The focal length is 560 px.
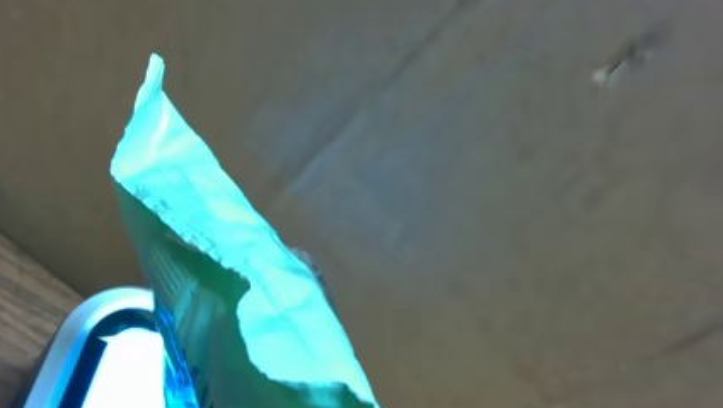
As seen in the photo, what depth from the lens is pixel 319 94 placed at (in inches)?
7.45

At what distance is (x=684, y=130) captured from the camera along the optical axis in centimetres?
17.4

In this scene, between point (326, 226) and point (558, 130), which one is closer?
point (558, 130)

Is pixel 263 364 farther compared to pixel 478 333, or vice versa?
pixel 478 333

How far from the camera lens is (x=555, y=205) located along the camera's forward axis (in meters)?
0.193

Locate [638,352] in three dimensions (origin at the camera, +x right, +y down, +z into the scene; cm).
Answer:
(10.1, 5.5, 21.5)

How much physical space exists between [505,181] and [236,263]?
5.28 inches

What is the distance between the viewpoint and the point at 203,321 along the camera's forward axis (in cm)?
7.4

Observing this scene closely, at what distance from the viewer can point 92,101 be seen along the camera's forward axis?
0.683 ft

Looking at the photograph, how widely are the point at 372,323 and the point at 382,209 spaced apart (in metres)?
0.056

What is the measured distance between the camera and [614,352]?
0.217 m

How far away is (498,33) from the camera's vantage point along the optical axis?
0.557ft

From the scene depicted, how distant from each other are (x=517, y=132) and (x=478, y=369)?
10.5 cm

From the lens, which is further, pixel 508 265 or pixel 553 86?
pixel 508 265

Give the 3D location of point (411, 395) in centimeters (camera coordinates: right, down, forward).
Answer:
(2.2, 8.6, 25.0)

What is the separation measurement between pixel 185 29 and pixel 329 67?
0.173 ft

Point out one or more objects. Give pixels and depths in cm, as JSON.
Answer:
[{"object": "crinkled green plastic packet", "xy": [248, 350], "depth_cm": 6.8}]

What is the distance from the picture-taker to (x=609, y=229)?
19.3 cm
